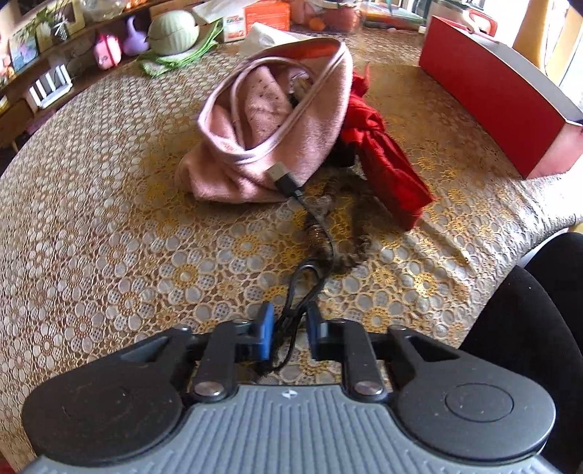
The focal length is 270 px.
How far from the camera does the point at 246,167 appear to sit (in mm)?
189

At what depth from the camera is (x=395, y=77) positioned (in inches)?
13.25

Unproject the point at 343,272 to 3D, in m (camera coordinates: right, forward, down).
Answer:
(0.038, 0.186, 0.020)

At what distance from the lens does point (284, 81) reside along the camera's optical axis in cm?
23.8

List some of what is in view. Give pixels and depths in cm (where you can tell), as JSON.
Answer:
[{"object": "black cable", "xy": [309, 270]}, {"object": "pink towel", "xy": [291, 146], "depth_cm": 20.4}]

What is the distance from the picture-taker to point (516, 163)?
24.8 cm

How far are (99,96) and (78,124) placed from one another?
0.074 m

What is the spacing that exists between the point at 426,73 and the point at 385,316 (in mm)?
421

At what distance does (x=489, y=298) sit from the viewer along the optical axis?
0.177 meters

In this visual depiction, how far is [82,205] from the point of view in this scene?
0.697 ft

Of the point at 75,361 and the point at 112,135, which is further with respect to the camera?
the point at 112,135

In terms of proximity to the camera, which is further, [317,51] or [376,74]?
[376,74]

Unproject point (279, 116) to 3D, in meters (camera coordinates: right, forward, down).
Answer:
(-0.008, 0.215, -0.107)

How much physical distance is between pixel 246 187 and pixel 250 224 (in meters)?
0.028

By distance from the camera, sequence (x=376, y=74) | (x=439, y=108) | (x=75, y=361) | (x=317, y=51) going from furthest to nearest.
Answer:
(x=376, y=74) → (x=439, y=108) → (x=317, y=51) → (x=75, y=361)

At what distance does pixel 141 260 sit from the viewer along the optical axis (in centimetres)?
18.7

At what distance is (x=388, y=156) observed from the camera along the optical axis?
202mm

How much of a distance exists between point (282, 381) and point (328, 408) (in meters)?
0.111
